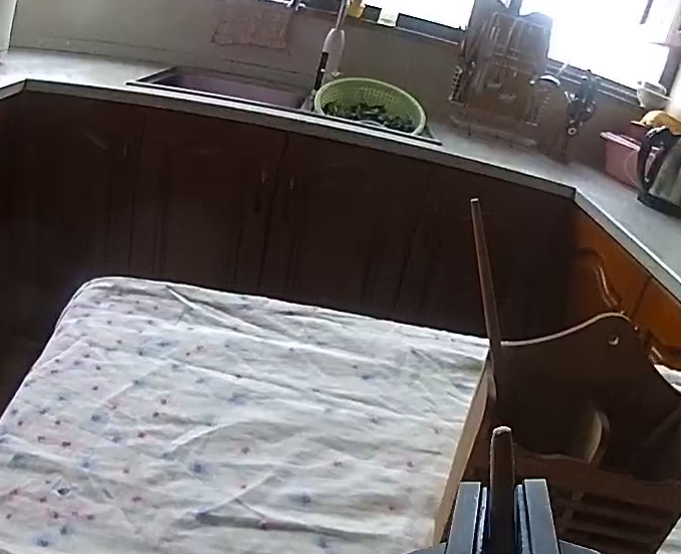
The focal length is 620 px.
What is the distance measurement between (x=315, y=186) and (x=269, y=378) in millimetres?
988

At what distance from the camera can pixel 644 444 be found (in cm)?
36.5

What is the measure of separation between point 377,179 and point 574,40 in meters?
1.11

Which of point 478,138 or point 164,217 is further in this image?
point 478,138

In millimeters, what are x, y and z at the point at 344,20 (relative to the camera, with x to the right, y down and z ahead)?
(-21, -755, 1738)

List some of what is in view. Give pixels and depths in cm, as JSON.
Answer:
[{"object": "green colander", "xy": [359, 90], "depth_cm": 177.4}]

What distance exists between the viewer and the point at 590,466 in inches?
12.81

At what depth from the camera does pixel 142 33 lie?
1871 mm

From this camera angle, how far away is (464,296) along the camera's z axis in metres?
1.60

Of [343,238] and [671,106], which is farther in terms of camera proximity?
[671,106]

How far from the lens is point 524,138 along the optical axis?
5.963 feet

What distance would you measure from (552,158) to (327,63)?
745mm

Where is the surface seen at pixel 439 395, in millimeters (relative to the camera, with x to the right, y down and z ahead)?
(94, 113, 583)

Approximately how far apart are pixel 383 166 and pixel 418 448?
105.1cm

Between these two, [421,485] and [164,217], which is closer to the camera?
[421,485]

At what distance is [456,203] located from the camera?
1501 mm

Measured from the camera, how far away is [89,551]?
340 millimetres

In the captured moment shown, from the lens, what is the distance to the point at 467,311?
1.61 meters
